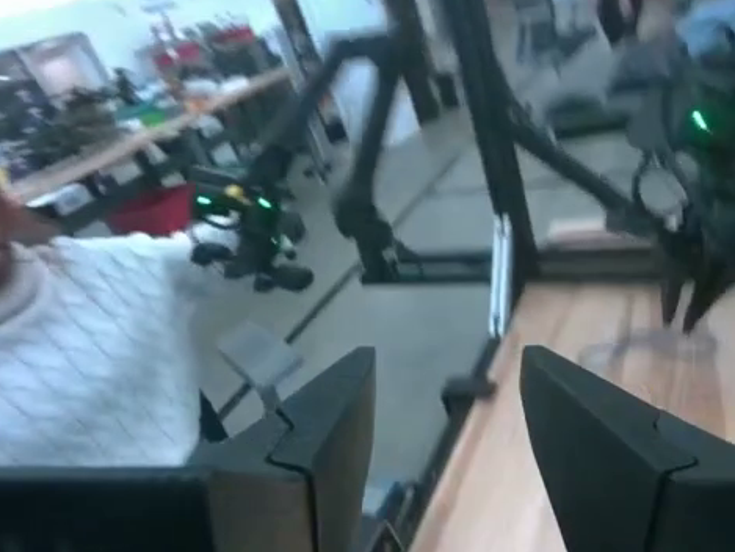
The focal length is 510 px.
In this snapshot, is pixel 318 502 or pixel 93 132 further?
pixel 93 132

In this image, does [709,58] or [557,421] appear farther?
[709,58]

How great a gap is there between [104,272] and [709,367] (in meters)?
0.692

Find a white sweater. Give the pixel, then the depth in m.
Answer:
(39, 369), 0.580 m

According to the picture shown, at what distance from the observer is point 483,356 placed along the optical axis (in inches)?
23.87

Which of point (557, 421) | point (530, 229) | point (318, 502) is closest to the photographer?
point (318, 502)

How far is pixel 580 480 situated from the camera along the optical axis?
0.077 m

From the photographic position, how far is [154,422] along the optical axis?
0.685 meters

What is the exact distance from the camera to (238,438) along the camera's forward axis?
0.219 feet

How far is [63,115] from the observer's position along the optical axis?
363.4cm

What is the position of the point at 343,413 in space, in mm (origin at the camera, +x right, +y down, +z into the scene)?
(-3, 20, 74)

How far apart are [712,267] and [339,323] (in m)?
2.080

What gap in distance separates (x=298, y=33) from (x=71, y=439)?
4418 mm

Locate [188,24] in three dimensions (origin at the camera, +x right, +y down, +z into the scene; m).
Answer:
(-1.466, -2.074, 4.276)

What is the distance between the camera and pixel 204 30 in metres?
4.308

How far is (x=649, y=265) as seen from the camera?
24.24 inches

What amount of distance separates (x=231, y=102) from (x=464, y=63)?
12.395 feet

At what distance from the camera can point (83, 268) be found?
636 mm
